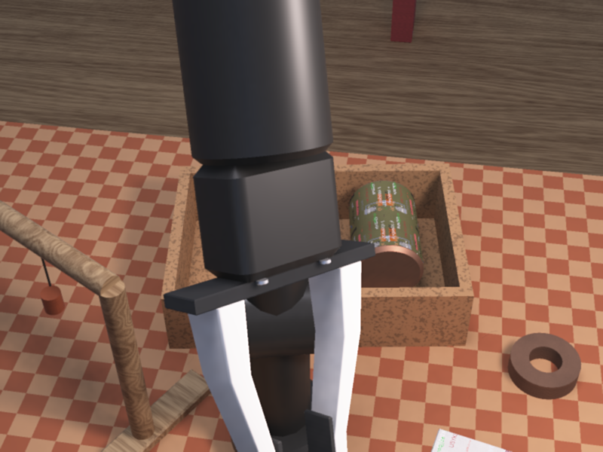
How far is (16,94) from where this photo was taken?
2563 millimetres

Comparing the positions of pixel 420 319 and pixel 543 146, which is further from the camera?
pixel 543 146

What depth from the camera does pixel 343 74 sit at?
8.576 feet

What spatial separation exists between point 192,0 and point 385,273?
645 mm

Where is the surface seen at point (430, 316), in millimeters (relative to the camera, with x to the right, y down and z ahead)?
(127, 89, 900)

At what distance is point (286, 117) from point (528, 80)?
2.367 m

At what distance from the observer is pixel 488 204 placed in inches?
42.77

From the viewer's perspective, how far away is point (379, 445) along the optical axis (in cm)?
84.6

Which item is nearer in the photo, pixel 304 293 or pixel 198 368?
pixel 304 293

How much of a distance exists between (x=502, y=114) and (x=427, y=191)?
59.25 inches

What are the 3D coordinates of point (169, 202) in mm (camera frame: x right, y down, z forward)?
(-157, -28, 1096)

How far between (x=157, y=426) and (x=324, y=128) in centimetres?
56.7

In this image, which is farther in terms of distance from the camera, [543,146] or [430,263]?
[543,146]

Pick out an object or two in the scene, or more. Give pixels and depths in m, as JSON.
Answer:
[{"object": "can", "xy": [390, 232], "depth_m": 0.942}]

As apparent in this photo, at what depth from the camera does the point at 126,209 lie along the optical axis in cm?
108.7

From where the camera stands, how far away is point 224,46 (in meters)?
0.329

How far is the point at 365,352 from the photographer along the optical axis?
926mm

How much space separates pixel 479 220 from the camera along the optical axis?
3.499ft
